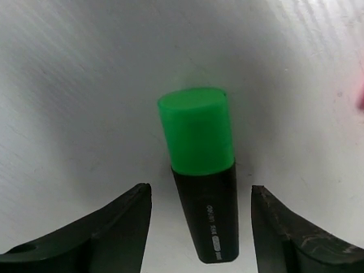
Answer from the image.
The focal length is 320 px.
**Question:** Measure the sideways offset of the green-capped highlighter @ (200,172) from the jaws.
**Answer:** right: 1 millimeter

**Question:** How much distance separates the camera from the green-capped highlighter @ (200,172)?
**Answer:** approx. 133 millimeters

